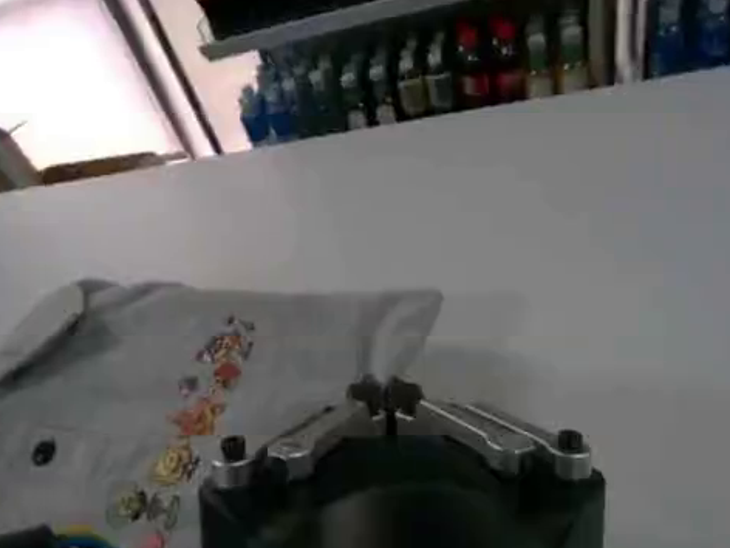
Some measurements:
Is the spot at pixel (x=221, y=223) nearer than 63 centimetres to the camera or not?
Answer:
Yes
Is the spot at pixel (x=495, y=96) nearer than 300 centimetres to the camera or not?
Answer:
Yes
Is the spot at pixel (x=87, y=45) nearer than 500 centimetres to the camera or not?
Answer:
Yes
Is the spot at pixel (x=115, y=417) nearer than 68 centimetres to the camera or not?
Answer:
Yes
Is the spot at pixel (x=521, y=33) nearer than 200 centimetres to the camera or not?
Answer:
Yes
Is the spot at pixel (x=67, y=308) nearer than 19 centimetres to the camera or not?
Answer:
No
